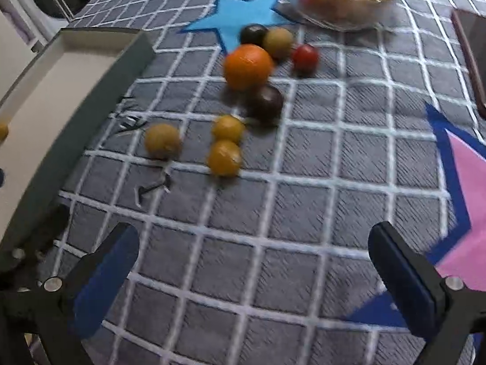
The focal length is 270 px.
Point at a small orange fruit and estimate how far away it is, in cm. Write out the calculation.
Position in the image: (248, 67)
Opposite edges: (224, 73), (271, 59)
Span in the image = sqrt((271 - 224)^2 + (73 - 59)^2) = 49 px
Real span ≈ 3.7 cm
Depth = focal length * real span / span in the image = 270 * 3.7 / 49 = 20.4 cm
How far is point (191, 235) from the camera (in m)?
0.167
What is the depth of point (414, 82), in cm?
19.5
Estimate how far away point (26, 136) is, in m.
0.251
